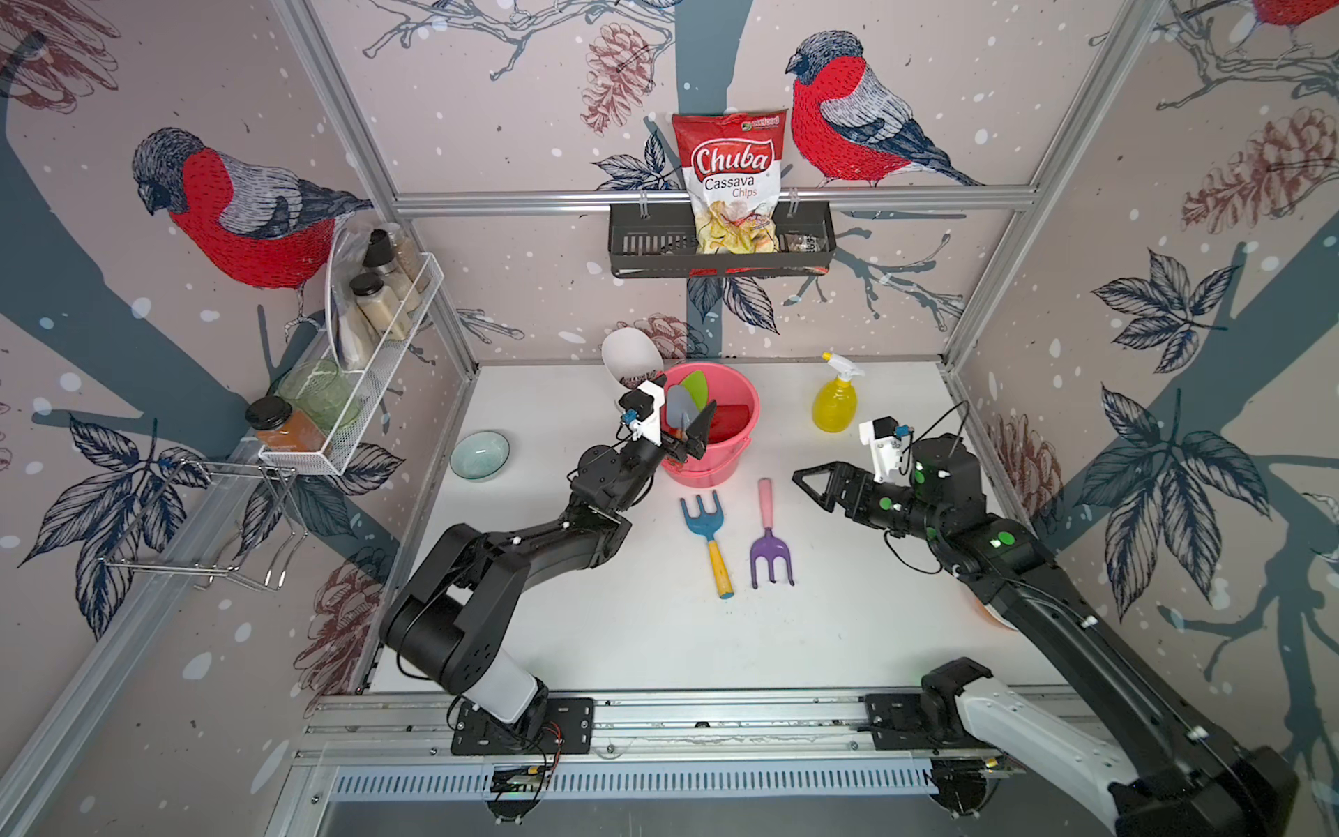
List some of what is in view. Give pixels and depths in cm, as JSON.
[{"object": "yellow spray bottle", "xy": [834, 404], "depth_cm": 111.3}, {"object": "blue toy rake", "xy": [708, 525], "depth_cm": 93.6}, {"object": "aluminium base rail", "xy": [337, 729], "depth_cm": 76.2}, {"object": "horizontal aluminium bar", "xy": [607, 204], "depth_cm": 92.8}, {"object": "Chuba cassava chips bag", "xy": [732, 164], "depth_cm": 81.7}, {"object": "orange sauce jar", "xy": [296, 432], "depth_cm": 62.3}]
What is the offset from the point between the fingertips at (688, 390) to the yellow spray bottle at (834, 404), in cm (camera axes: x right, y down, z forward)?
32.2, 2.4, 33.5
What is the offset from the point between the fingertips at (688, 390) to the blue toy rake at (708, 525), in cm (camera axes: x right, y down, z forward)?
3.8, 24.6, 15.8
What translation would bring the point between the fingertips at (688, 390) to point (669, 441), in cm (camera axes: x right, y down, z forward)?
-2.7, 7.4, -6.1
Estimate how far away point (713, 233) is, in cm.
88.7
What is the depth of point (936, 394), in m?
1.208
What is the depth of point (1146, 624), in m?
0.768
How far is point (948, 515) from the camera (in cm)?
55.9
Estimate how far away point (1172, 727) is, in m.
0.405
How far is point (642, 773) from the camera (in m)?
0.716
